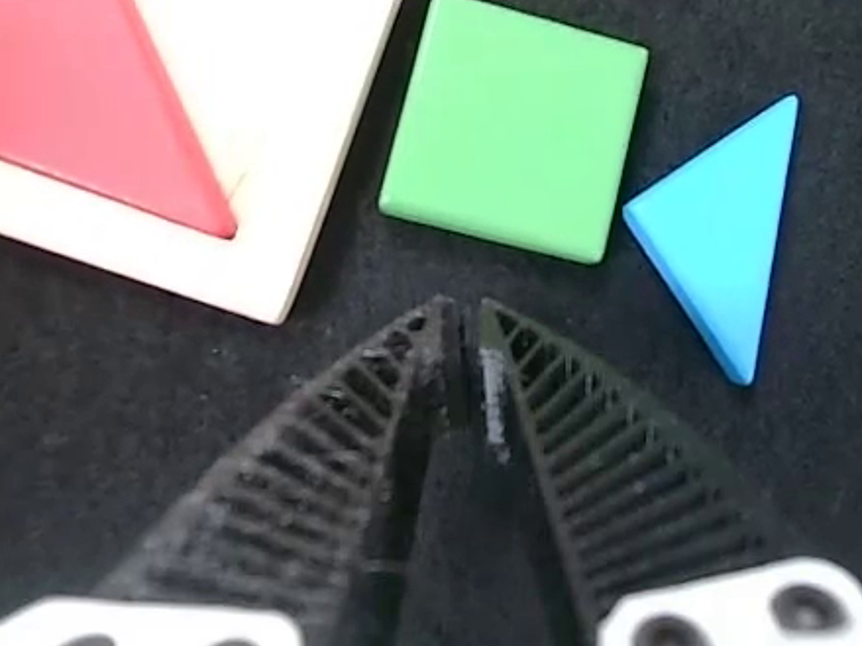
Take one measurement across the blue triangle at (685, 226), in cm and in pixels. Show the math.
Real size ~ 2.6 cm
Edge pixels: (624, 216), (775, 241)
Apparent size = sqrt((775 - 624)**2 + (241 - 216)**2) = 153 px
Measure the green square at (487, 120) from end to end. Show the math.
Real size ~ 3.6 cm
Edge pixels: (406, 100), (625, 155)
Apparent size = sqrt((625 - 406)**2 + (155 - 100)**2) = 226 px
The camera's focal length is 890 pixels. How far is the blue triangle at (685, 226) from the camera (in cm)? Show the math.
Distance = focal length * real size / apparent size = 890 * 2.6 / 153 = 15.1 cm
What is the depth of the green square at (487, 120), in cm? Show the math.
Distance = focal length * real size / apparent size = 890 * 3.6 / 226 = 14.2 cm
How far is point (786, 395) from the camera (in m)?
0.155
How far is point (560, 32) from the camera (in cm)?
14.6
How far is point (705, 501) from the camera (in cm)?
9.3
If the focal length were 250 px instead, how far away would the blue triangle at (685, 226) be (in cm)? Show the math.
Distance = focal length * real size / apparent size = 250 * 2.6 / 153 = 4.2 cm
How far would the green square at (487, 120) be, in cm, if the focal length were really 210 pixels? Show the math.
Distance = focal length * real size / apparent size = 210 * 3.6 / 226 = 3.3 cm
